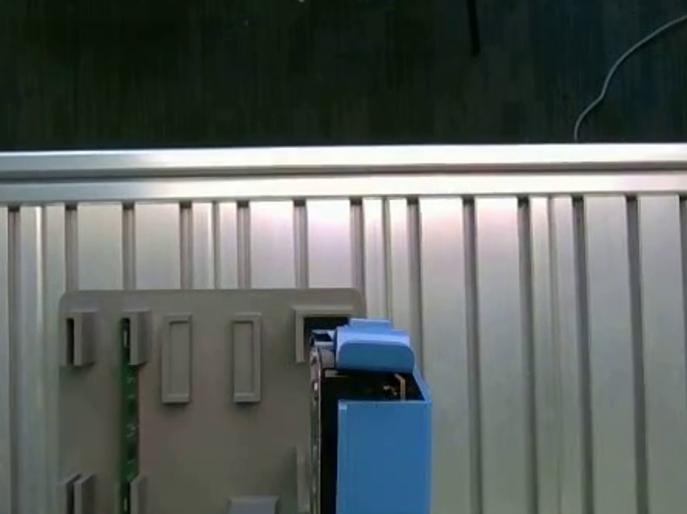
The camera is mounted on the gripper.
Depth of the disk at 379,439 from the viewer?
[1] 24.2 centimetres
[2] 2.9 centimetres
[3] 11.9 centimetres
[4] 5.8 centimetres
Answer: 3
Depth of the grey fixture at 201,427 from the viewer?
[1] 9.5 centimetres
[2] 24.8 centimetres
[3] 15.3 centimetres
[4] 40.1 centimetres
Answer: 4
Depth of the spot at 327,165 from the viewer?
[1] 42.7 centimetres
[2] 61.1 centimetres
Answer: 1
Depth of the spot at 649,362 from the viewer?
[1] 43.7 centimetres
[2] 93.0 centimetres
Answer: 1
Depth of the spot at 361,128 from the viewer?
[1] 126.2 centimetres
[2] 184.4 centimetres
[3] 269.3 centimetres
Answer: 1
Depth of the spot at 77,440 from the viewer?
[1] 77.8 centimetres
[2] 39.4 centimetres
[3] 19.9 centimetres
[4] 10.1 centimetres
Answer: 2
